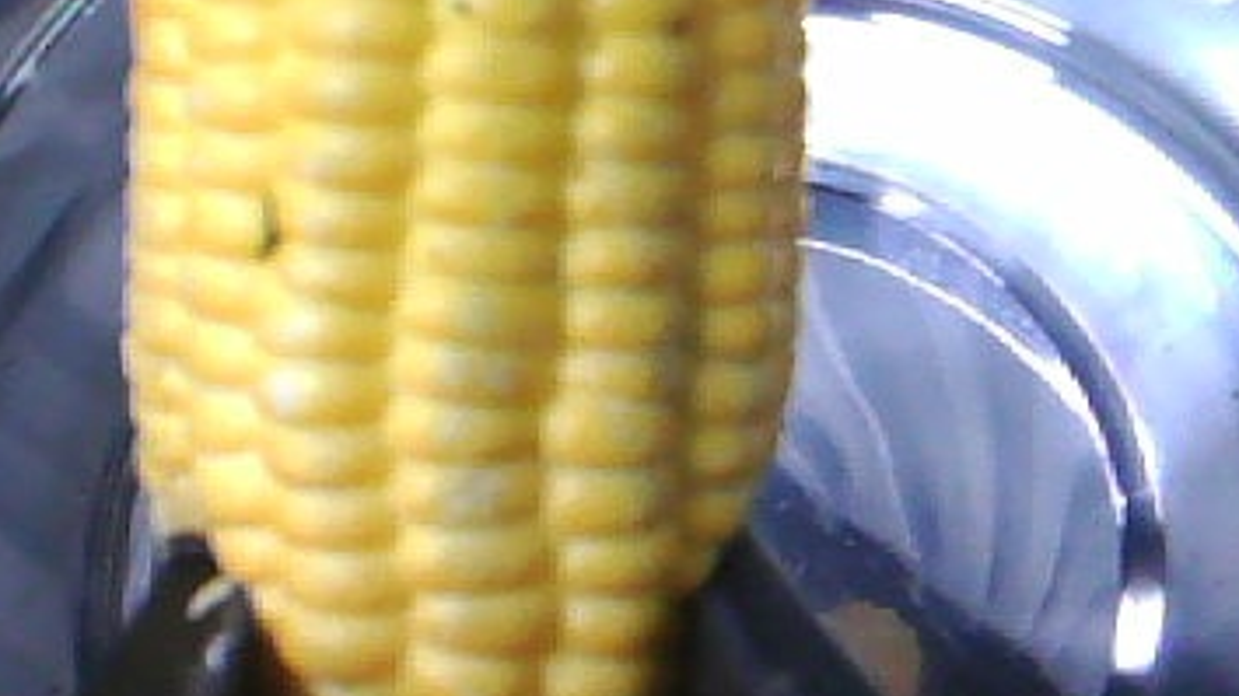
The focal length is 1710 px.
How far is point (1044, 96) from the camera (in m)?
0.252
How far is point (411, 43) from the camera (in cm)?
9.0
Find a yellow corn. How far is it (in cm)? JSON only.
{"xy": [470, 75], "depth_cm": 9.0}
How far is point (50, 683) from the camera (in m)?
0.234
